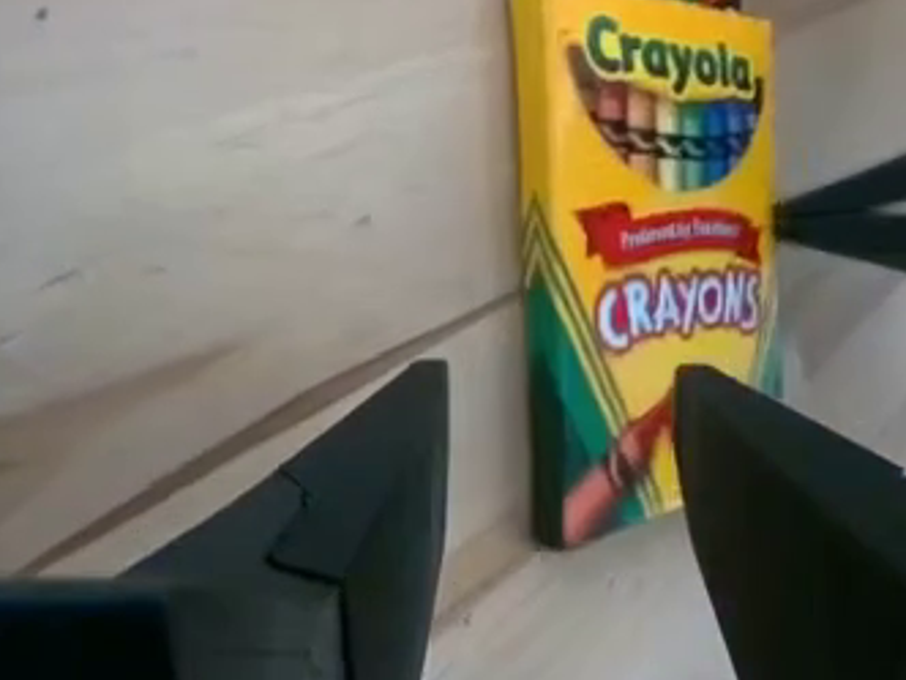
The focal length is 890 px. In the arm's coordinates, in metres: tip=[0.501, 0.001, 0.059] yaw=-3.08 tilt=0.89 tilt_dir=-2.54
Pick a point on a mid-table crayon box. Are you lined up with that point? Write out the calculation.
Mid-table crayon box: at (642, 61)
Where the gripper would land if lowered vertically: (376, 380)
Offset right in the image ≈ 0.049 m
Offset up in the image ≈ 0.055 m
Image right, in the arm's axes = (cos(yaw), sin(yaw)) = (cos(-3.08), sin(-3.08)) = (-0.998, -0.062)
Image up, in the arm's axes = (-sin(yaw), cos(yaw)) = (0.062, -0.998)
Move = offset right × image right + offset up × image up = 0.049 × (-0.998, -0.062) + 0.055 × (0.062, -0.998) = (-0.045, -0.058) m
Target = tip + move = (0.501, 0.001) + (-0.045, -0.058) = (0.456, -0.057) m
Length of the move = √((-0.045)² + (-0.058)²) = 0.073 m
Lined up (within 0.02 m)? 0.073 ≥ 0.02, so no
